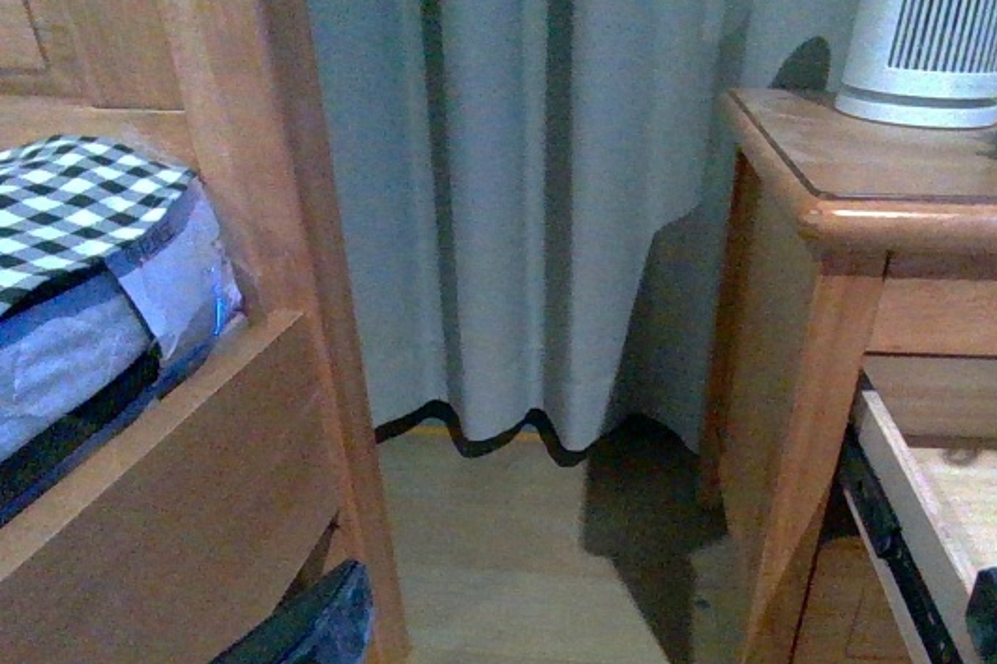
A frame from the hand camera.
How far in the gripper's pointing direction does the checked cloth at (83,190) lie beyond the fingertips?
around 31.9 cm

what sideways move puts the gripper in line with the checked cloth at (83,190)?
left 27.5 cm

